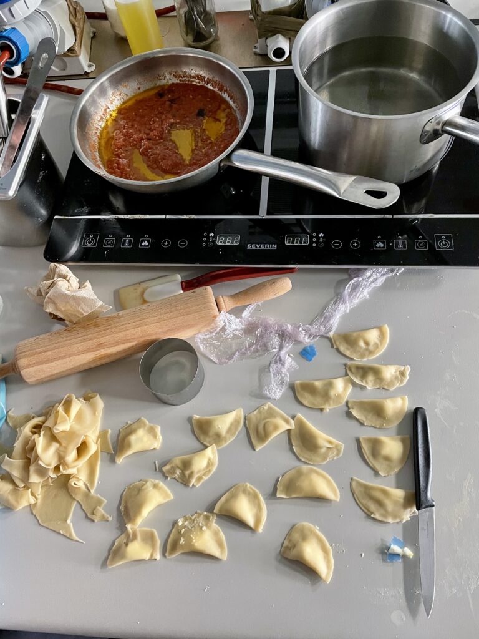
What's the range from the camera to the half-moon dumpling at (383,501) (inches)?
28.3 inches.
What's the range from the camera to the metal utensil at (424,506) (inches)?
27.8 inches.
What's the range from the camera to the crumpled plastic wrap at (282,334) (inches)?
32.6 inches.
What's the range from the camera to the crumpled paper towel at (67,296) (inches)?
32.3 inches.
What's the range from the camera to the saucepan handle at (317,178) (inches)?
31.4 inches.
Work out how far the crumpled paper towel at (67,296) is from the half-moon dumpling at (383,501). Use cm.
42.3 centimetres.
